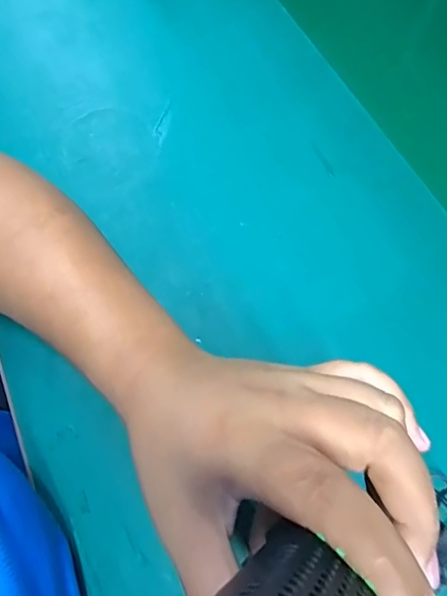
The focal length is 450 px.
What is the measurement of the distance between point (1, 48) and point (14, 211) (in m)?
0.256

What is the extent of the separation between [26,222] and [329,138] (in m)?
0.248

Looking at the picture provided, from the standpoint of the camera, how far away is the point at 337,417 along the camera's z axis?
17.3 cm

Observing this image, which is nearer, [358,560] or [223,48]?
[358,560]

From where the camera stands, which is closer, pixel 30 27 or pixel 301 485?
pixel 301 485

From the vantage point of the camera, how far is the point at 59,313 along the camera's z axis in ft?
0.815

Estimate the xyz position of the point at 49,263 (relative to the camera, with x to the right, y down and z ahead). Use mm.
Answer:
(-98, -21, 252)

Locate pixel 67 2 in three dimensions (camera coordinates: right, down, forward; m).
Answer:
(-0.161, -0.305, 0.405)

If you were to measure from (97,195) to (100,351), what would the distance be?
0.540 feet

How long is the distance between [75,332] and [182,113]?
22.2cm

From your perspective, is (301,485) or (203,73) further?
(203,73)

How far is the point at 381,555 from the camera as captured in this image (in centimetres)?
14.2

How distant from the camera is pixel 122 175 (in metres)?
0.361

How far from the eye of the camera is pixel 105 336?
241mm

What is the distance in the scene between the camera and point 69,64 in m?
0.389

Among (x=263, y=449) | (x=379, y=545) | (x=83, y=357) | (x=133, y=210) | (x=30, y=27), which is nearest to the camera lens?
(x=379, y=545)

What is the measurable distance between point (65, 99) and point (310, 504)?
0.367m

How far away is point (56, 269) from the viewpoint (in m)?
0.251

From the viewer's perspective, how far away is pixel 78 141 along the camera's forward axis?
1.208ft

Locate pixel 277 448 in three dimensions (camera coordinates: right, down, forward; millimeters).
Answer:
(17, 46, 166)

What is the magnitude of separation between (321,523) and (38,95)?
38.8 centimetres

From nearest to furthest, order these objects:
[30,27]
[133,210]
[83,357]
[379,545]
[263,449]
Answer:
[379,545]
[263,449]
[83,357]
[133,210]
[30,27]

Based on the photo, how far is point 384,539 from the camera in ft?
0.473
